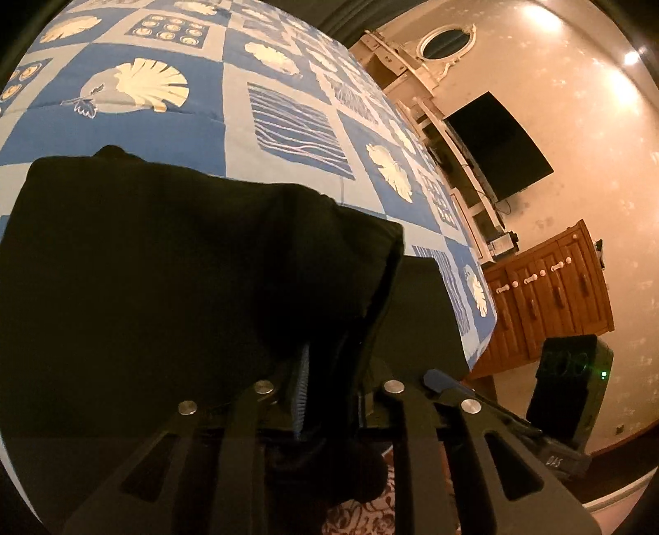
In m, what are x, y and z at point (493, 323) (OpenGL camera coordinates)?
(0.447, -0.129, -0.577)

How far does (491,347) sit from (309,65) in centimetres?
159.3

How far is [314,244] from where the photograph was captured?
123 mm

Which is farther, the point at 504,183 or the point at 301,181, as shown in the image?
the point at 504,183

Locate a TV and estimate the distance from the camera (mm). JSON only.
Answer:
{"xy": [494, 144], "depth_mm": 1354}

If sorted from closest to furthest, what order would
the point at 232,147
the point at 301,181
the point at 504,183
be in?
the point at 232,147 < the point at 301,181 < the point at 504,183

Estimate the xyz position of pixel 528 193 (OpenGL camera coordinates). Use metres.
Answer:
(1.466, 0.611, -1.364)

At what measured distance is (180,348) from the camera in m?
0.11

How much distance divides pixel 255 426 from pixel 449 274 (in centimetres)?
44.3

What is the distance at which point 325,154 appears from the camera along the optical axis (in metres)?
0.29

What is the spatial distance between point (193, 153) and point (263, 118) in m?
0.12

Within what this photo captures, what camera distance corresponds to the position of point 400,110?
68.87 inches

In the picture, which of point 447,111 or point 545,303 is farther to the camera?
point 447,111

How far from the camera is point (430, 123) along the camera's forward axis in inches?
65.32

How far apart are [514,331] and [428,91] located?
2227mm

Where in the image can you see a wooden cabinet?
(552, 296)

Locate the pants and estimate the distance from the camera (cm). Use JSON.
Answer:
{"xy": [198, 272], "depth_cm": 12.3}

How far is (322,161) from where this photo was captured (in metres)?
0.28

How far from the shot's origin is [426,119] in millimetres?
1676

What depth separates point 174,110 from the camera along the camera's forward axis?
0.16 m
